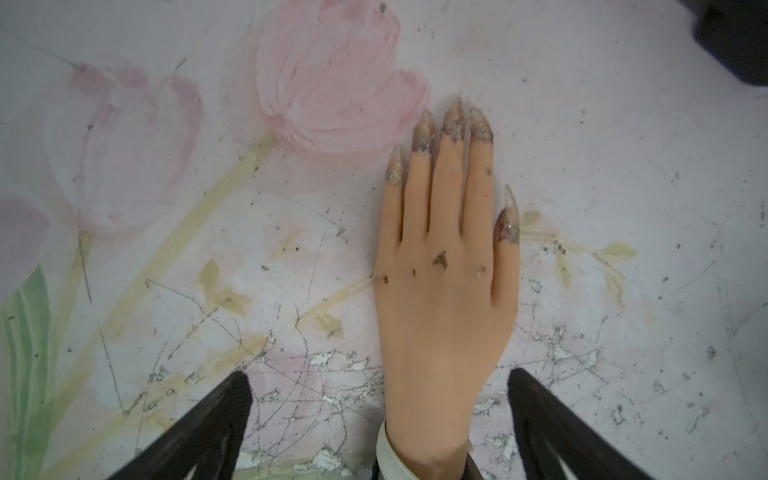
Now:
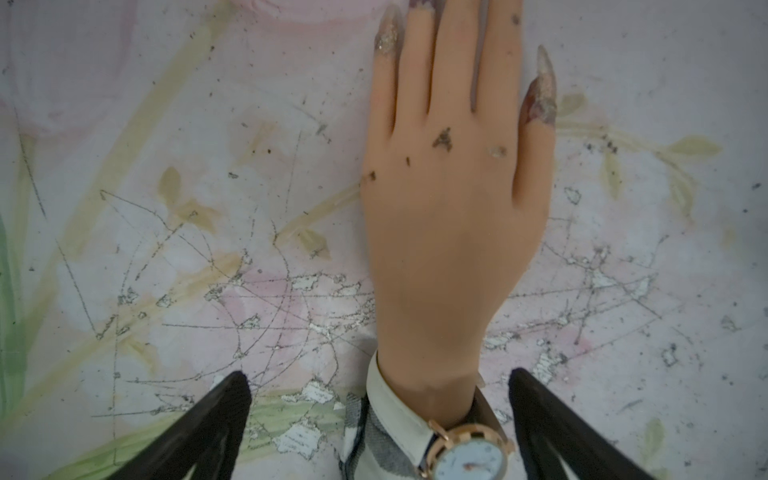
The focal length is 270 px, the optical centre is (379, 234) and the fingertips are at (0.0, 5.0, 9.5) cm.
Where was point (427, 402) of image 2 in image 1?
[432, 473]
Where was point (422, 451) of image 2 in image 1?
out of view
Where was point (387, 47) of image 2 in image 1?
[395, 179]
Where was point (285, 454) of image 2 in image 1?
out of view
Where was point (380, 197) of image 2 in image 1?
[391, 296]
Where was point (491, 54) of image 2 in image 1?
[473, 195]
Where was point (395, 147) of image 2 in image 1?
[402, 256]
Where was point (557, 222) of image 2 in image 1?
[525, 306]
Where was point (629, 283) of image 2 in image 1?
[582, 355]
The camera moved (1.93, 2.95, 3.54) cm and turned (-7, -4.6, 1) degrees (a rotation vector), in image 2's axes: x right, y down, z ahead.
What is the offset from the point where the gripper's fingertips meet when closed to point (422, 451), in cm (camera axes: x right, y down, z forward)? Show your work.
Same point in image 1: out of view, so can't triangulate
Estimated depth ~ 10.3 cm
Right of the camera ~ 1.7 cm
Down from the camera ~ 7.8 cm
Offset = (right, down, depth) - fingertips = (1.7, 7.8, 10.3) - (0.0, 5.0, 9.5) = (1.7, 2.8, 0.8) cm
Would the fingertips close on that exact spot? no
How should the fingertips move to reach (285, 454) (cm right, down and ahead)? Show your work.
Same point in image 1: out of view, so can't triangulate
Estimated depth ~ 16.2 cm
Right of the camera ~ -5.7 cm
Down from the camera ~ 12.4 cm
Offset = (right, down, depth) - fingertips = (-5.7, 12.4, 16.2) - (0.0, 5.0, 9.5) = (-5.7, 7.4, 6.7) cm
Would the fingertips close on that exact spot? no
